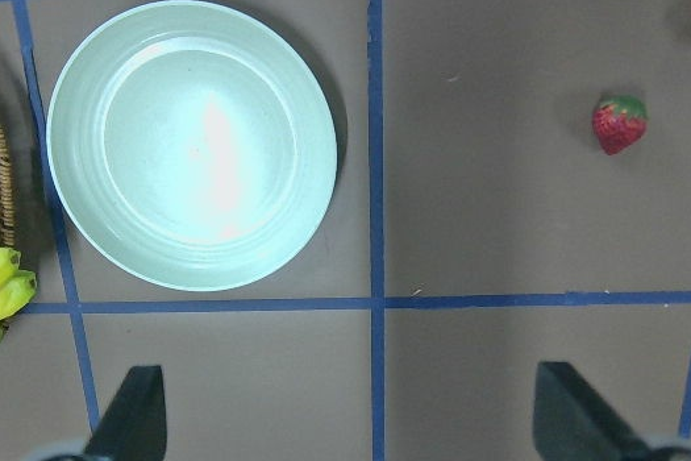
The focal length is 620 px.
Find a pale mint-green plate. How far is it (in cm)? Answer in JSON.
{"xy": [192, 146], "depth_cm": 42.9}
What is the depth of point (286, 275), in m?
0.464
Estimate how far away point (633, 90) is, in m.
0.402
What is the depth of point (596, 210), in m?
0.429
